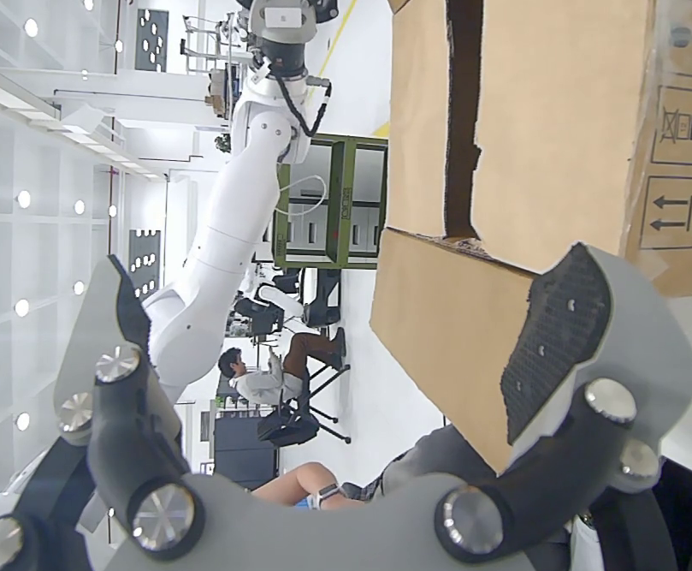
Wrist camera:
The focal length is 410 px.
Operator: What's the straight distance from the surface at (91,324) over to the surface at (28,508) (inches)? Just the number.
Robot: 1.4
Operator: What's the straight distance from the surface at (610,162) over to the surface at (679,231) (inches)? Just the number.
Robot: 1.6
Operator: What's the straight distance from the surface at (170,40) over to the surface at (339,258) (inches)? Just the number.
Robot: 230.2
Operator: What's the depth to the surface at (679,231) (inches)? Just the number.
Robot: 6.7
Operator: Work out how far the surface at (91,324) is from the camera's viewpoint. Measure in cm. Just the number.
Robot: 8.9
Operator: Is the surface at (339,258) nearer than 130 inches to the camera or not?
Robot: Yes
